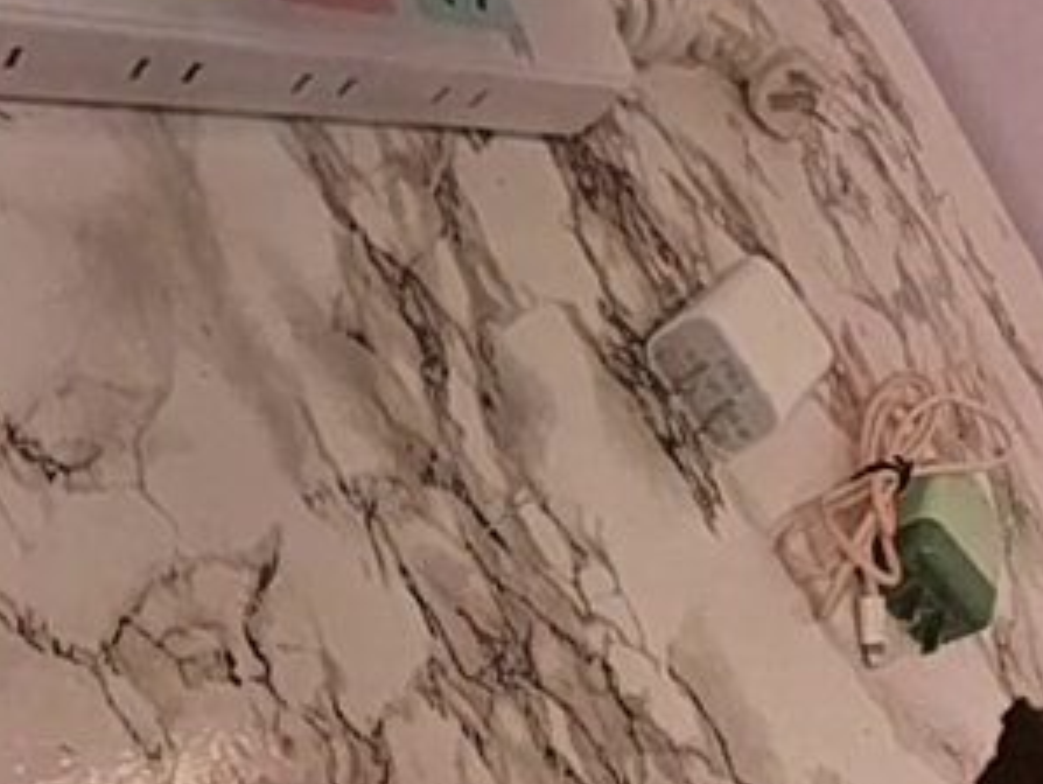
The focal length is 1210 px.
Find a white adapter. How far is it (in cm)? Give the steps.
Location: (733, 355)
Opposite edges: (697, 299), (790, 413)
Apparent size = √((790 - 697)² + (413 - 299)²) = 147 px
True size ≈ 4.0 cm
Distance = focal length · true size / apparent size = 1210 · 4.0 / 147 = 32.9 cm
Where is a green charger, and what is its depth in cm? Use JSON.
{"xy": [943, 558], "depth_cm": 32.2}
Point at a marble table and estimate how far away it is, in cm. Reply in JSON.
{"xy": [40, 435], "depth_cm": 21.5}
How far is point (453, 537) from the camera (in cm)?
25.9
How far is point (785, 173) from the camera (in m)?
0.429
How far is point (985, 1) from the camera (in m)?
0.568
